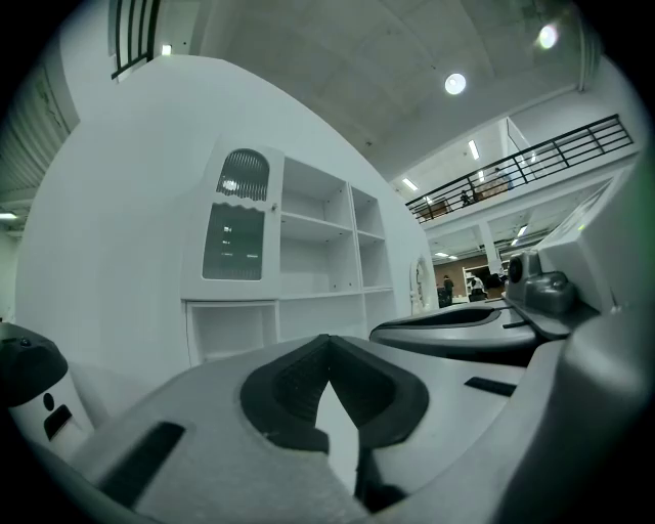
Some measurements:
Please tell me the depth of the point at (252, 238) as seen from the camera.
(A) 19 in
(B) 13 in
(C) 28 in
(A) 19 in

what depth is the point at (424, 149) at
(A) 83 in
(B) 131 in
(B) 131 in

Which would the camera see as farther away: the point at (431, 222) or the point at (274, 185)?
(A) the point at (274, 185)
(B) the point at (431, 222)
(B) the point at (431, 222)

how far away is the point at (413, 348) from the camera in this shot
(A) 3 in
(B) 9 in
(C) 2 in
(D) 5 in
(A) 3 in

From this vantage point, how far off is the point at (316, 272)?
(A) 20 in
(B) 11 in
(C) 35 in
(C) 35 in

how about the point at (442, 171), is it farther than 90 in from the camera
(A) No
(B) Yes
(B) Yes

